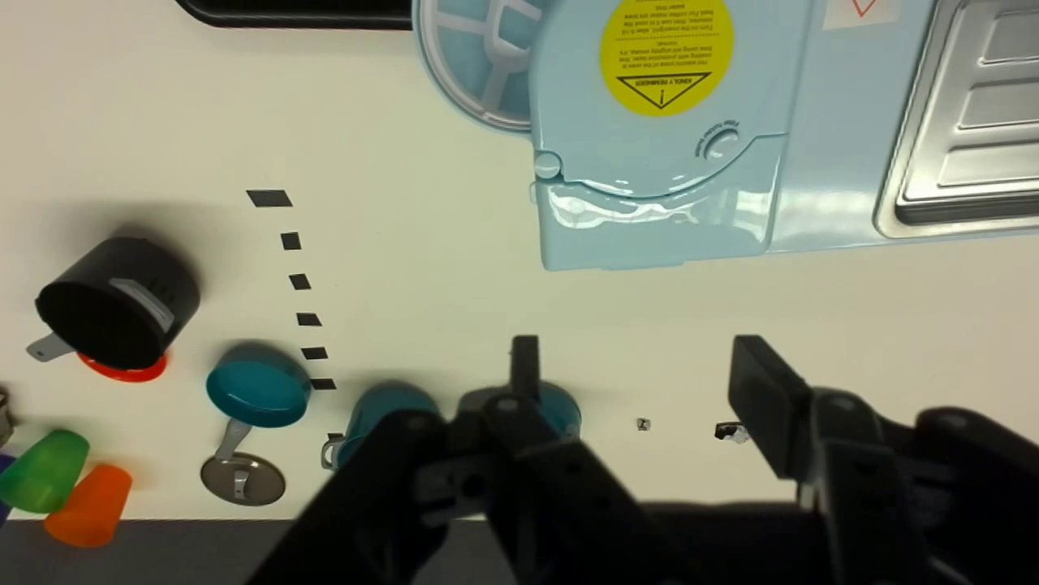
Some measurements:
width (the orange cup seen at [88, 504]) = 76 mm.
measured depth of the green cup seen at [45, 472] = 747 mm.
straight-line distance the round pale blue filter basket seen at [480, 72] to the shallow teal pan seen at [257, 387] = 528 mm.
